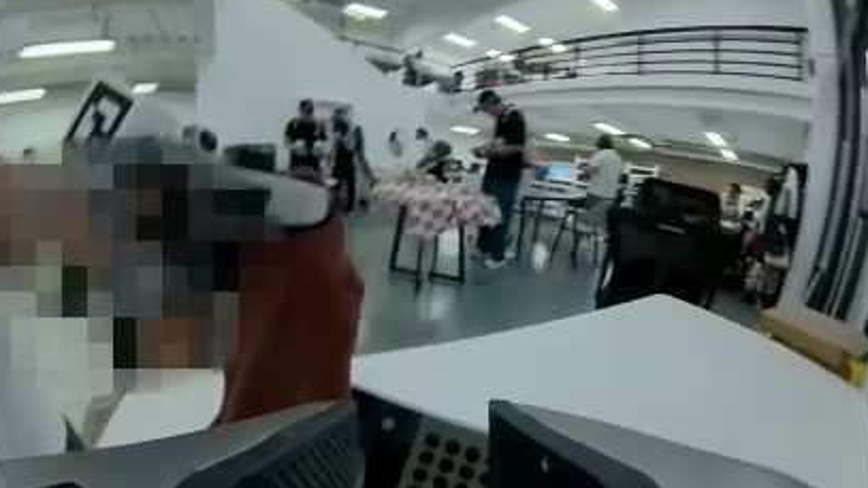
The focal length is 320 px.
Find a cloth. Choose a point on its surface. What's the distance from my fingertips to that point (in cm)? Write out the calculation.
Where the fingertips would meet: pixel (394, 399), depth ≈ 10.7 cm
Cloth: pixel (288, 314), depth ≈ 16.8 cm
Ahead = object depth − fingertip depth = 16.8 − 10.7 = 6.1 cm
Right of the fingertips ≈ -6.2 cm
Down from the fingertips ≈ -1.7 cm
Straight-line distance = √(ahead² + right² + down²) = √(6.1² + (-6.2)² + (-1.7)²) = 8.9 cm
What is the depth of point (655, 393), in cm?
38.5
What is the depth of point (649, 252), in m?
1.107
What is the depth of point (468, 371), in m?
0.423
